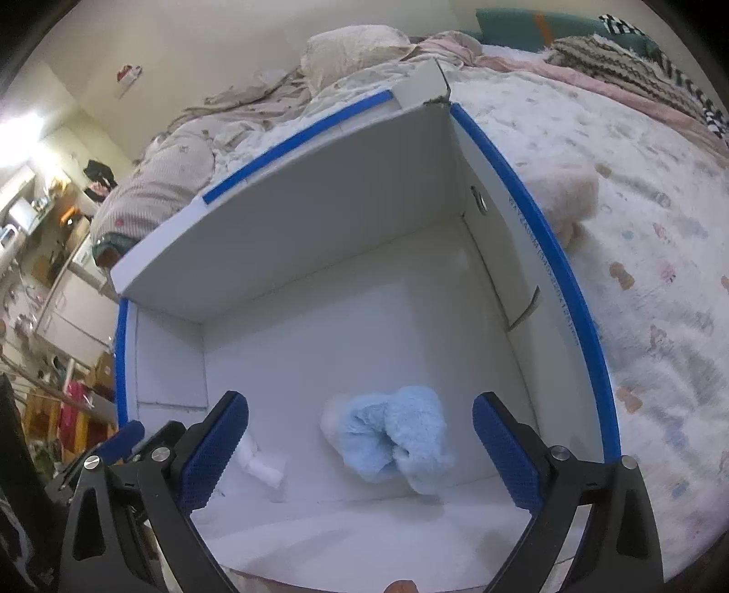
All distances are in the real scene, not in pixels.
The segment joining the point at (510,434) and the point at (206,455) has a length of 9.8 centimeters.
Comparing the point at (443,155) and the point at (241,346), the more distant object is the point at (241,346).
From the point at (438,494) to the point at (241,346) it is 24.1 centimeters.
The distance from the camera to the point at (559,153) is 27.7 centimeters.
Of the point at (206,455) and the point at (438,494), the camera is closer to the point at (206,455).
